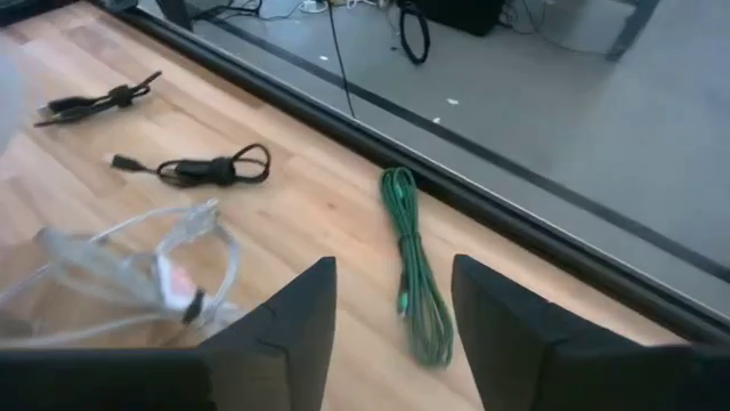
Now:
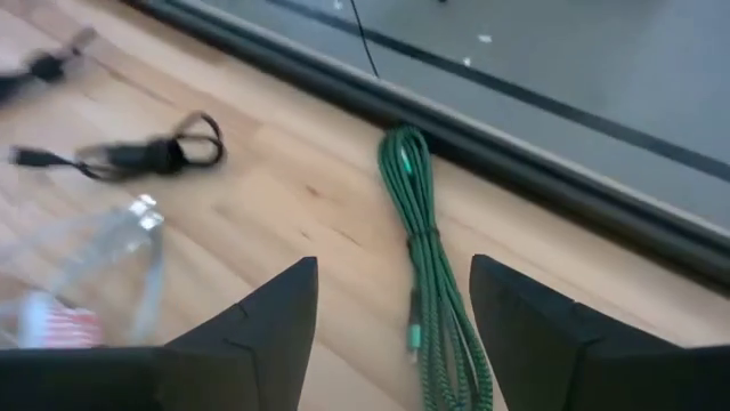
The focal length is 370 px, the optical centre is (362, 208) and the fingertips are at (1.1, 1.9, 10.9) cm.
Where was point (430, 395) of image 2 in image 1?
[414, 340]
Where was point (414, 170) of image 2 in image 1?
[405, 196]
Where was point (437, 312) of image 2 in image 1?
[419, 287]
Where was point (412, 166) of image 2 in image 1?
[403, 193]
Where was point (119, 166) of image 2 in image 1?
[185, 176]
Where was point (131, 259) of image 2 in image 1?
[200, 243]
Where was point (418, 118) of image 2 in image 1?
[407, 160]
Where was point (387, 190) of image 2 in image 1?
[385, 208]
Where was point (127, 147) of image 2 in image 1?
[193, 163]
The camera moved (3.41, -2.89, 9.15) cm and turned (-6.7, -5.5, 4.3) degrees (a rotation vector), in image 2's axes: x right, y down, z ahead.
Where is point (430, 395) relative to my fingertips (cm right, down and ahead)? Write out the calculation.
In image 1: (414, 340)
Lens distortion: small
With the camera's turn undone = (414, 340) rotated by (6.7, 5.5, -4.3) degrees = (457, 290)
Parallax in y = 290 − 395 = -105 px
Pixels from centre = 290 − 208 = 82 px
Depth = (focal length × move down − pixels from centre × move ahead) ÷ parallax = (370 × (-2.89) − 82 × 9.15) ÷ (-105) = (-1069.3 − 750.3) ÷ (-105) = -1819.6 ÷ (-105) = 17.3 cm
Right of the camera = (x − centre x) × depth ÷ focal length = (430 − 362) × 17.3 ÷ 370 = 3.2 cm
Down from the camera = (y − centre y) × depth ÷ focal length = (395 − 208) × 17.3 ÷ 370 = 8.7 cm
Offset = (right, down, depth) − fingertips = (3.2, 8.7, 17.3) − (1.1, 1.9, 10.9) = (2.1, 6.8, 6.4) cm
Is that point where the fingertips would close? no
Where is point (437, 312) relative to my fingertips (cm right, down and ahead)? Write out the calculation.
In image 1: (419, 287)
Lens distortion: small
With the camera's turn undone = (419, 287) rotated by (6.7, 5.5, -4.3) degrees = (459, 238)
Parallax in y = 238 − 312 = -74 px
Pixels from centre = 238 − 208 = 30 px
Depth = (focal length × move down − pixels from centre × move ahead) ÷ parallax = (370 × (-2.89) − 30 × 9.15) ÷ (-74) = (-1069.3 − 274.5) ÷ (-74) = -1343.8 ÷ (-74) = 18.2 cm
Right of the camera = (x − centre x) × depth ÷ focal length = (437 − 362) × 18.2 ÷ 370 = 3.7 cm
Down from the camera = (y − centre y) × depth ÷ focal length = (312 − 208) × 18.2 ÷ 370 = 5.1 cm
Offset = (right, down, depth) − fingertips = (3.7, 5.1, 18.2) − (1.1, 1.9, 10.9) = (2.6, 3.2, 7.3) cm
Is that point where the fingertips would close? no
